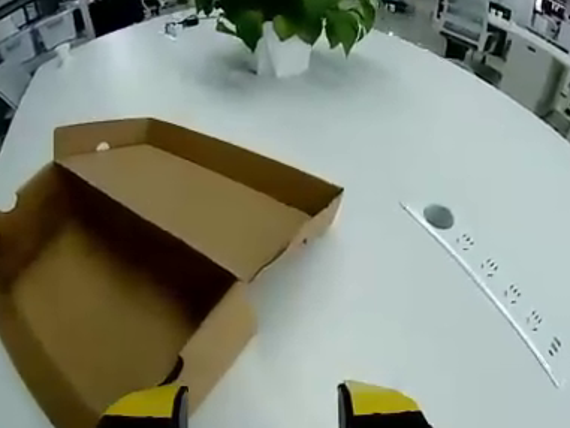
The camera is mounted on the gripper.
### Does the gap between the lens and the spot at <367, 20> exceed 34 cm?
yes

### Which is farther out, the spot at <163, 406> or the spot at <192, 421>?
The more distant is the spot at <192, 421>.

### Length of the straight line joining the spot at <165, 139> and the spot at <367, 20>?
Roughly 45.5 cm in a straight line.

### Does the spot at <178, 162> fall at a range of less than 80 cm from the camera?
yes

